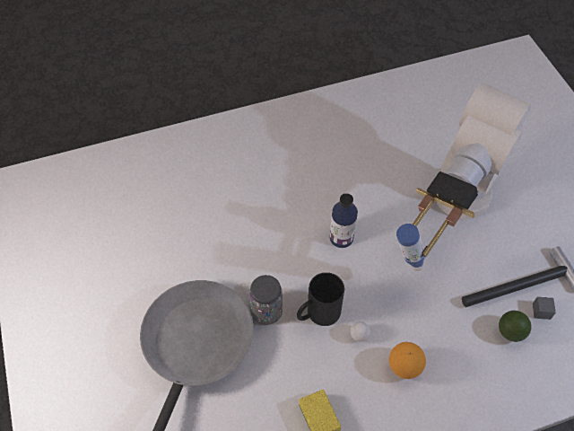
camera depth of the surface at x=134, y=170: 1.7 metres
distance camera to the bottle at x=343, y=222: 1.5 metres
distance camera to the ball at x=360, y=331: 1.4 metres
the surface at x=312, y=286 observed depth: 1.4 metres
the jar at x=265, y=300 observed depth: 1.4 metres
